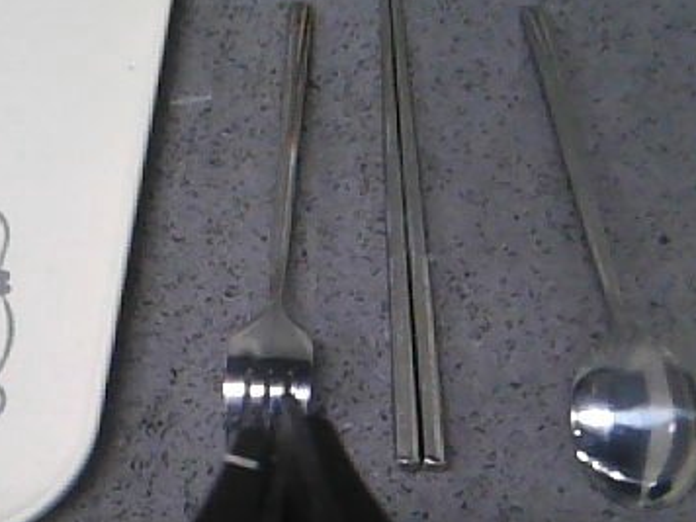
Find the distance between pixel (468, 42) and the camera.
about 0.349 m

From pixel (468, 42), how far is pixel (53, 49)?
about 0.147 m

Pixel (681, 118) — depth?
about 0.339 m

What distance is there between pixel (79, 176) and pixel (85, 69)?
about 0.045 m

